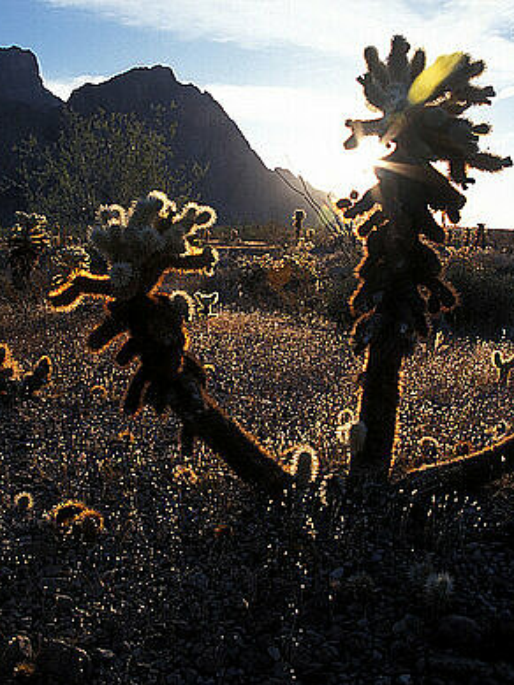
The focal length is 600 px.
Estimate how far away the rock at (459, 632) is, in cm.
324.0
